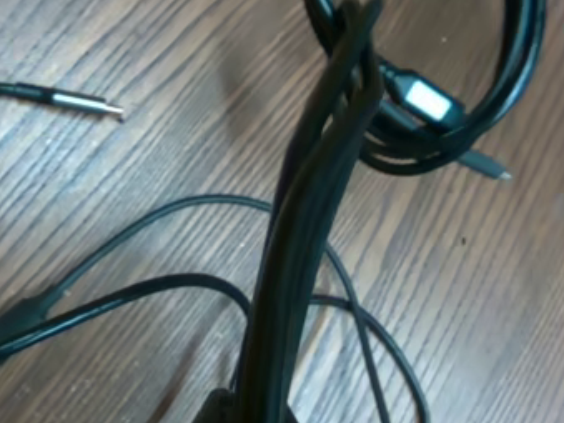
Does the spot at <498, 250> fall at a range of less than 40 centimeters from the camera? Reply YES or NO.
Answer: YES
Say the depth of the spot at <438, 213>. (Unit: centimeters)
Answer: ~29.1 centimeters
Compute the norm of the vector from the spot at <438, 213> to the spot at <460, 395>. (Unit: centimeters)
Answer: ~9.8 centimeters
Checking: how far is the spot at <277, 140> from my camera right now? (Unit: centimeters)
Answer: ~26.0 centimeters
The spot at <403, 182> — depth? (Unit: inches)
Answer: ~11.2 inches
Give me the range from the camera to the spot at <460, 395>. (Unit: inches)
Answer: ~11.5 inches
